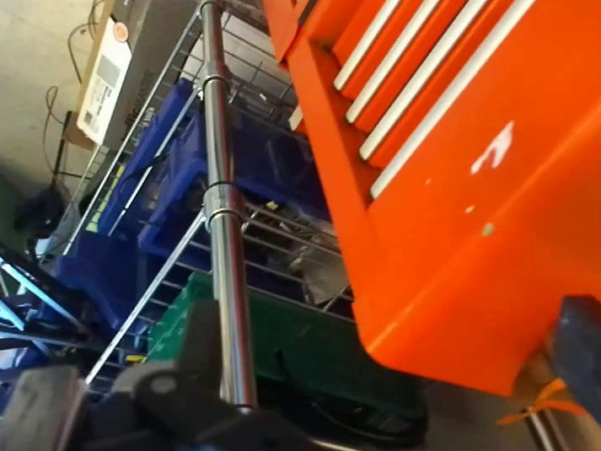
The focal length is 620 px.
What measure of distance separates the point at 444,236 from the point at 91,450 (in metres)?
0.224

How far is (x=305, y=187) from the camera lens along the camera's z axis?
23.87 inches

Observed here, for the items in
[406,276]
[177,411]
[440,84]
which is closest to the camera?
[177,411]

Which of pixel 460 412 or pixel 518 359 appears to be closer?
pixel 518 359

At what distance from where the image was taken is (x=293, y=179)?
60.9 centimetres

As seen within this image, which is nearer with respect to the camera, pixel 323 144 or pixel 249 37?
pixel 323 144

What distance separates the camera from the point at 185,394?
0.364 feet

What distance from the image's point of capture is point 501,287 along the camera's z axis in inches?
11.43

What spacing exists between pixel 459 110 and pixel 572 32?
0.068m

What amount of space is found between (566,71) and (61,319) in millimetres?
591

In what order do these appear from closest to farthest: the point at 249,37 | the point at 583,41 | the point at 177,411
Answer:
the point at 177,411 → the point at 583,41 → the point at 249,37

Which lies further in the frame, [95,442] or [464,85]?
[464,85]

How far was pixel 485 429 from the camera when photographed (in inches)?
23.54

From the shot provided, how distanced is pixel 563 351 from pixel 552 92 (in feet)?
0.483

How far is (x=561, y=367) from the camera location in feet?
0.528

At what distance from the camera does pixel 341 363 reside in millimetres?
593

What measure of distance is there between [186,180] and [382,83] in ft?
0.861

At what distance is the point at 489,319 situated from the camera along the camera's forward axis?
30.4cm

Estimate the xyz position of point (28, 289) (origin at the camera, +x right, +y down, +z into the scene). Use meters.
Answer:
(-0.296, 0.070, 0.661)

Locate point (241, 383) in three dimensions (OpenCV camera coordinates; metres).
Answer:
(-0.037, 0.100, 0.385)

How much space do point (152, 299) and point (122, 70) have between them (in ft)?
1.851

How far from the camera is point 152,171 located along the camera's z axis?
82.4 centimetres

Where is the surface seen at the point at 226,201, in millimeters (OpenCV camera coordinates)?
(-62, -19, 512)
